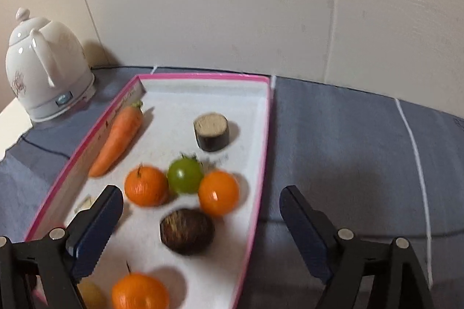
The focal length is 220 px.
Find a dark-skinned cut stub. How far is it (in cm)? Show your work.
Location: (211, 132)
Opposite edges: (208, 112), (215, 151)
Span in the image = √((215 - 208)² + (151 - 112)²) = 40 px
Actual span ≈ 4.0 cm
Depth = focal length × actual span / span in the image = 220 × 4.0 / 40 = 22.0 cm
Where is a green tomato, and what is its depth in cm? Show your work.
Location: (185, 175)
Opposite edges: (183, 194), (187, 155)
Span in the image = √((187 - 183)² + (194 - 155)²) = 39 px
Actual span ≈ 3.4 cm
Depth = focal length × actual span / span in the image = 220 × 3.4 / 39 = 19.2 cm
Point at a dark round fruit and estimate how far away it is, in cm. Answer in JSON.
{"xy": [187, 230], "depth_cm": 15.0}
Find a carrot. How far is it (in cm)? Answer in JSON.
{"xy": [118, 141], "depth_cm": 23.7}
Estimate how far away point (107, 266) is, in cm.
15.3
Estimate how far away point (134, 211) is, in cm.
19.1
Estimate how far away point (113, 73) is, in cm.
39.8
